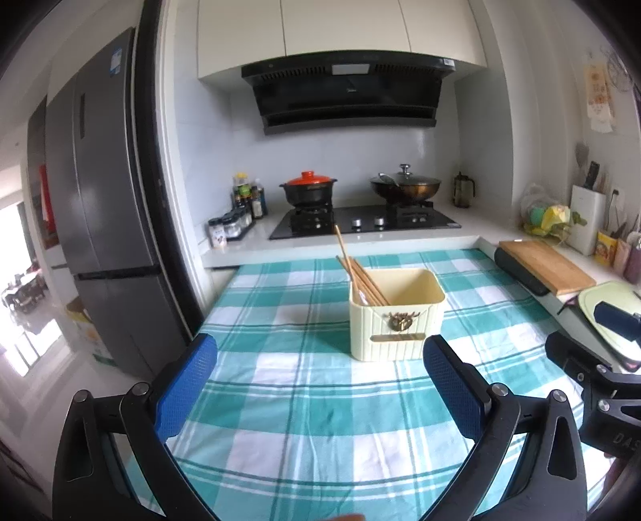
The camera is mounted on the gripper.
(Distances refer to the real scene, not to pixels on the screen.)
Euclidean the spot at pixel 466,173–the spot at pixel 273,225	107.3 cm.
measured distance the spot at pixel 439,101 to the cream ribbed holder box at 395,321	132.8 cm.
the cream ribbed holder box at 395,321 depth (from camera)	37.2 cm.
farther from camera (the spot at pixel 128,382 vs the teal-and-white checked cloth at 305,405)	The spot at pixel 128,382.
distance between the spot at pixel 294,397 and the teal-and-white checked cloth at 305,405	2.5 cm.
the spot at pixel 505,143 range from camera	72.4 cm.
